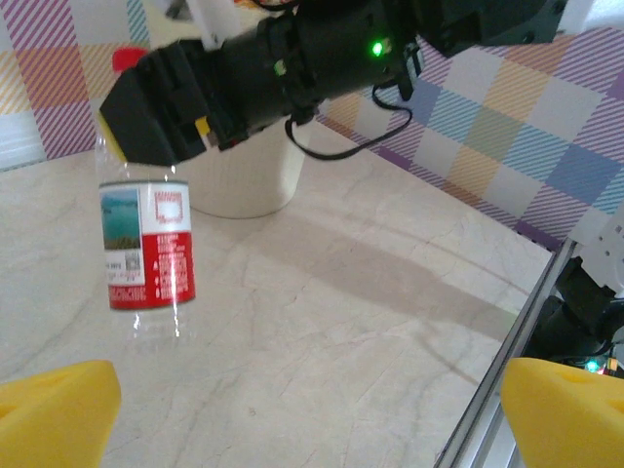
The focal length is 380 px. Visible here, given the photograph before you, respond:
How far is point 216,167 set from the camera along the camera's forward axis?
1.744ft

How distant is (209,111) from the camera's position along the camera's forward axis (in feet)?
0.718

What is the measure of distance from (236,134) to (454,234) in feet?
1.785

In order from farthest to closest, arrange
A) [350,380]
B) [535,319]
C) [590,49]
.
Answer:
[590,49]
[535,319]
[350,380]

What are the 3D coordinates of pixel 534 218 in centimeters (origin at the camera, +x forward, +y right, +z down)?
(77.0, 46.3, -3.4)

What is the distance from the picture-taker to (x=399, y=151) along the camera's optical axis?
909 millimetres

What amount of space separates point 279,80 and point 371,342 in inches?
13.78

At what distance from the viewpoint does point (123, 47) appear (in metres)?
0.640

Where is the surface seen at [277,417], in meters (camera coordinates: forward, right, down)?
(0.383, -0.029, 0.183)

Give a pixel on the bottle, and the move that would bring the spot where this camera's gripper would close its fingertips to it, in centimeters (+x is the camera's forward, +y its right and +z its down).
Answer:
[149, 245], offset (17.2, -11.0, -2.8)

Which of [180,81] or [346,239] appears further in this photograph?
[346,239]

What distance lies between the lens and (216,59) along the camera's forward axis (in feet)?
0.748

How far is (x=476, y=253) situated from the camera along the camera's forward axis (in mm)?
652

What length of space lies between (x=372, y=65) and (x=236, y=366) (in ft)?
1.096

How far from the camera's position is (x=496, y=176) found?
78.7cm

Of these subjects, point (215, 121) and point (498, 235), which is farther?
point (498, 235)

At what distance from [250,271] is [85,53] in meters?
0.445

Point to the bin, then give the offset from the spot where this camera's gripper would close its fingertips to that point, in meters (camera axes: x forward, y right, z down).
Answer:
(239, 179), offset (0.457, -0.097, -0.115)

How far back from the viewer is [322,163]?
0.783m
